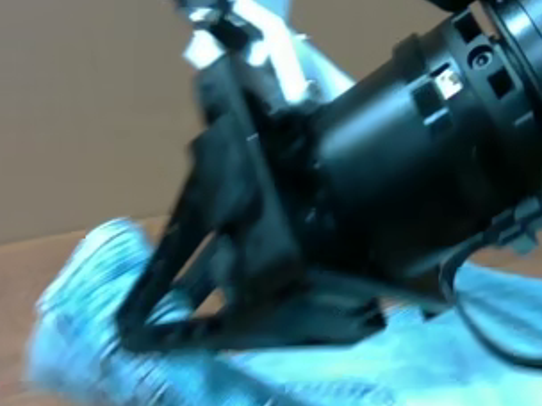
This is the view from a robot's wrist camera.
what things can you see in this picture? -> a black robot gripper with a cable, some light blue fabric, a brown surface and a plain tan wall.
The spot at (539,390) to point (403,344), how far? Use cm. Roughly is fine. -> Approximately 9 centimetres
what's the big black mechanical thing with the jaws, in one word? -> gripper
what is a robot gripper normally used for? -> grabbing and holding things
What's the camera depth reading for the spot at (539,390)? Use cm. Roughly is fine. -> Approximately 32 centimetres
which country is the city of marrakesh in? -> morocco
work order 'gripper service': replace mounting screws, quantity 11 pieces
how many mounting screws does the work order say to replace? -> 11 pieces
